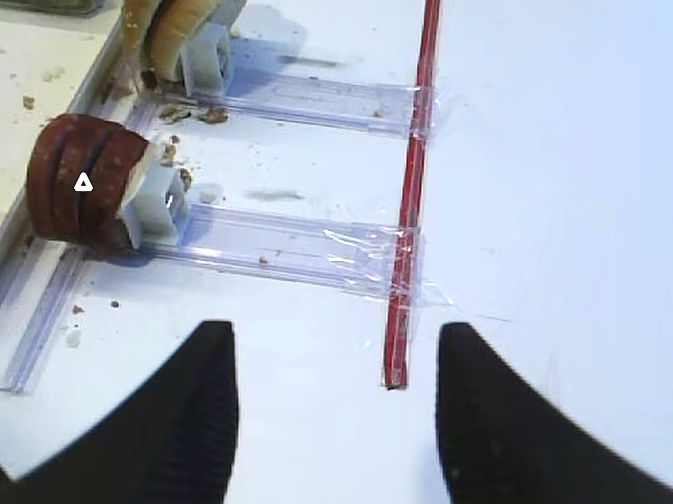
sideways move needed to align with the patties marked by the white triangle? Around 0.111 metres left.
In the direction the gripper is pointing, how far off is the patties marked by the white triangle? 0.170 metres more.
